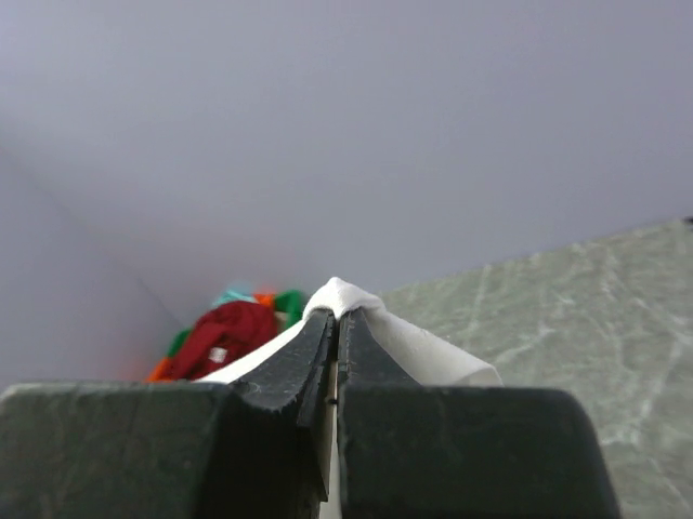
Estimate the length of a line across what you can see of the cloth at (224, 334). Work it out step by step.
Actual size ≈ 23.5 cm
Edges: (170, 361), (272, 311)
Size in pixels = √((272 - 170)² + (361 - 311)²) = 114 px
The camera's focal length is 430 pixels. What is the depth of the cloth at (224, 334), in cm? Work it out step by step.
Depth = focal length · actual size / size in pixels = 430 · 23.5 / 114 = 88.6 cm
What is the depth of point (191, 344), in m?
0.870
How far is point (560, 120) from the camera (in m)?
0.657
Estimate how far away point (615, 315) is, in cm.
63.4
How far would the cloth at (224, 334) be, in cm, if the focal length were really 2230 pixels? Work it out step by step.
Depth = focal length · actual size / size in pixels = 2230 · 23.5 / 114 = 459.7 cm
